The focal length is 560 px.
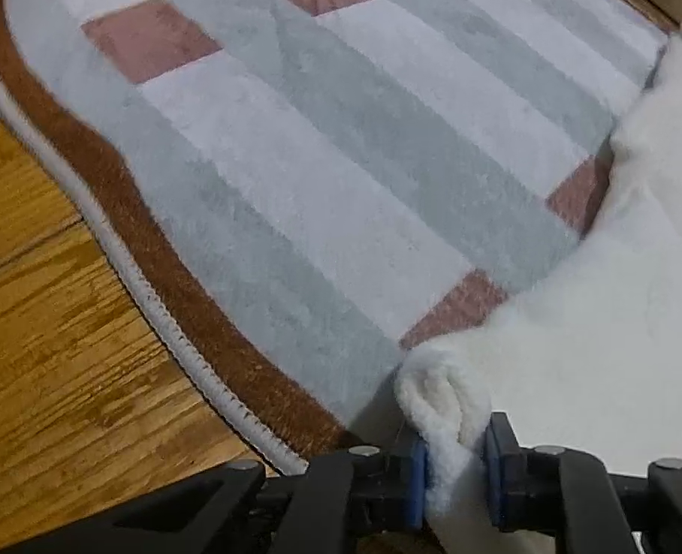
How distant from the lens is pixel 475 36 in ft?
1.143

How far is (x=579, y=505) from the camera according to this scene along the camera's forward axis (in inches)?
3.01

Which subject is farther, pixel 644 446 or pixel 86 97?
pixel 86 97

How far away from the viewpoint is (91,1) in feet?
0.905

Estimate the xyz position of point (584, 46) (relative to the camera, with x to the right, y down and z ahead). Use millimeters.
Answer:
(185, -187, 391)

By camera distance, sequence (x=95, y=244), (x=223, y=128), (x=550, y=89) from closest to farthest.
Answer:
1. (x=95, y=244)
2. (x=223, y=128)
3. (x=550, y=89)

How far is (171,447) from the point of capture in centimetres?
17.6

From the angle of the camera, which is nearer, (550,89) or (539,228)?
(539,228)

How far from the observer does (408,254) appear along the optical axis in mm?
234

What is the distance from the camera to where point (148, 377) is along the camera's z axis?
7.33 inches

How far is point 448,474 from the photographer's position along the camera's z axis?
13.6cm

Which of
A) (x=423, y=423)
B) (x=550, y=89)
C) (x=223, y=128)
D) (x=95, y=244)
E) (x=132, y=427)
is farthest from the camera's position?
(x=550, y=89)

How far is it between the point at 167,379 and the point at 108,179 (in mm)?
89

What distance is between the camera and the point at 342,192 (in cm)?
24.4

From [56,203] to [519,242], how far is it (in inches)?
8.13

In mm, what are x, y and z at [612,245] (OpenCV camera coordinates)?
(124, -15, 239)

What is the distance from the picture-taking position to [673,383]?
0.678ft

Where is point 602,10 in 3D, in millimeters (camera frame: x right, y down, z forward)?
(236, -260, 452)

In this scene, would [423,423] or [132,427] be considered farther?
[132,427]

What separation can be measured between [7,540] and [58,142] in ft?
0.529

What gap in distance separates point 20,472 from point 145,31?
22.3 centimetres

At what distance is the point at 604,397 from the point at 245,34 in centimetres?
25.4

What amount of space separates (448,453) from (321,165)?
0.151m
